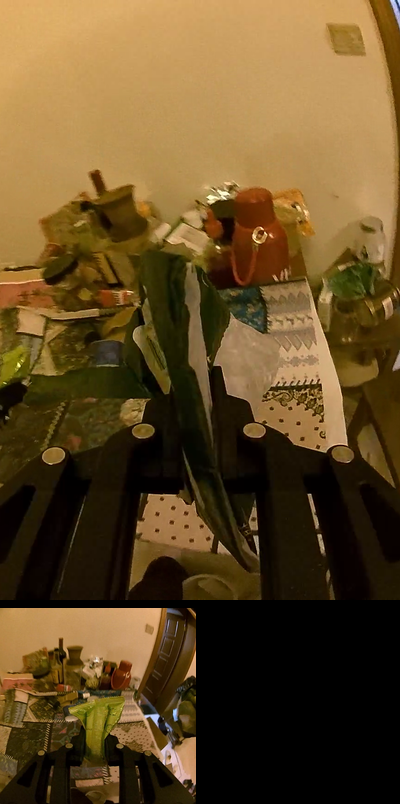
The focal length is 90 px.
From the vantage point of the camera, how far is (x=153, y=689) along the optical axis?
1535 mm

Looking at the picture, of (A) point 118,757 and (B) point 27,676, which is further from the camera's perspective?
(B) point 27,676

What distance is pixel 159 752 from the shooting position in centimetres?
29.5

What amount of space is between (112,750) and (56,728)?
0.991ft

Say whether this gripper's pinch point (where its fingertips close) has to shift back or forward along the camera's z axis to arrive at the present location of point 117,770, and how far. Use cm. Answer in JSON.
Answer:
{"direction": "forward", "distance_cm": 11.6}

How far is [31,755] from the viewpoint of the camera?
22.4 cm

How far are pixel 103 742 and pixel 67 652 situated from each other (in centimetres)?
66.8

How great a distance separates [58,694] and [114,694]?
278 mm

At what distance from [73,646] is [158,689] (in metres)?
1.648

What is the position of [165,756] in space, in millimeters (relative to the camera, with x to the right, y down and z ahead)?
(962, 708, 906)

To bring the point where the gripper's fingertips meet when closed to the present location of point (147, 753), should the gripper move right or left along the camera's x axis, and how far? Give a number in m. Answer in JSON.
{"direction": "right", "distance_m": 0.051}

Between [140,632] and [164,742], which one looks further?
[164,742]

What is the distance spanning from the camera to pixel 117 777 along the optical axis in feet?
0.745

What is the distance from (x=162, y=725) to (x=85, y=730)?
1.604 metres

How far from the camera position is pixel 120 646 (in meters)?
0.590

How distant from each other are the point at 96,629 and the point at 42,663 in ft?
1.409

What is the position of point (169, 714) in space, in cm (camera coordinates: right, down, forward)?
(128.3, 14.7, 128.9)

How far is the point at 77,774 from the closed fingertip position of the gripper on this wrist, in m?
0.208

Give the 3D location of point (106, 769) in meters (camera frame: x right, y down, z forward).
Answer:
(0.030, 0.205, 0.245)

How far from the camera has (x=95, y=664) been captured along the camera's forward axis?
632 mm

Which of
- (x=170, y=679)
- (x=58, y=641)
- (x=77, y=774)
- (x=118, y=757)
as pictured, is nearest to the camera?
(x=118, y=757)

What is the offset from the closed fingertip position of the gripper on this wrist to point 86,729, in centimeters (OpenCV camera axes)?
(-0.8, -0.7, -2.9)

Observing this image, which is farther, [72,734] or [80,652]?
[80,652]

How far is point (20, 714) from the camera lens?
315mm

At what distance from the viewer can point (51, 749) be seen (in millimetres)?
262

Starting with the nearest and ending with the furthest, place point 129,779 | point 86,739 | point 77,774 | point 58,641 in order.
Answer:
point 129,779 < point 86,739 < point 77,774 < point 58,641

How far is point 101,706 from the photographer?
11.0 cm
